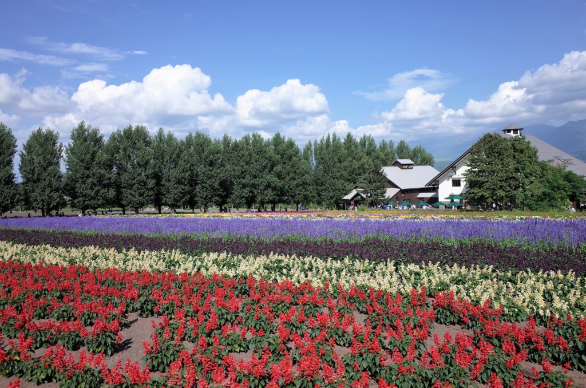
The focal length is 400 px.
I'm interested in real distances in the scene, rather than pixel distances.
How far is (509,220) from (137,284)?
70.0 feet

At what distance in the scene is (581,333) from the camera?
593 cm

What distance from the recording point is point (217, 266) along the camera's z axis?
12.4 m

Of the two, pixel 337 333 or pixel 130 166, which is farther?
pixel 130 166

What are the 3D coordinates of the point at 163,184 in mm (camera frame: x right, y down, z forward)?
(-17092, -1245, 52375)

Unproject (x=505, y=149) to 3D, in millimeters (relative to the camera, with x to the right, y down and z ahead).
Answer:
(19567, -4093, 36656)

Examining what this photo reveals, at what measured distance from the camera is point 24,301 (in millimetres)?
8961

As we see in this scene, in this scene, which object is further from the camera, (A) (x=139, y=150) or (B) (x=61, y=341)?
(A) (x=139, y=150)

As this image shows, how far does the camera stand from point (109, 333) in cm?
669

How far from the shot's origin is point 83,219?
28.8m

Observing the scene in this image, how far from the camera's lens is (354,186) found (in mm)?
62125

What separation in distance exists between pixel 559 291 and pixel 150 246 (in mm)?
14108

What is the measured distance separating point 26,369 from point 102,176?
46486mm

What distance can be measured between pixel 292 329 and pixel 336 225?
12820 millimetres

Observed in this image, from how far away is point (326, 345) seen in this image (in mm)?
6164

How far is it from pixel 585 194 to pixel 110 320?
46547mm

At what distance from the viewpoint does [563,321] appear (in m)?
6.51

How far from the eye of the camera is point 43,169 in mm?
45875

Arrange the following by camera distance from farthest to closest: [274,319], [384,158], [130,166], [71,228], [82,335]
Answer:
[384,158] > [130,166] > [71,228] > [274,319] > [82,335]

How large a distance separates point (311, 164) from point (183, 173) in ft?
88.2

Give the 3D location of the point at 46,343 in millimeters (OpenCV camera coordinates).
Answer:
(-4332, 2631, 6984)

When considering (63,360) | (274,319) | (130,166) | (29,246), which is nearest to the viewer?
(63,360)

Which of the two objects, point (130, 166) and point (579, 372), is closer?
point (579, 372)
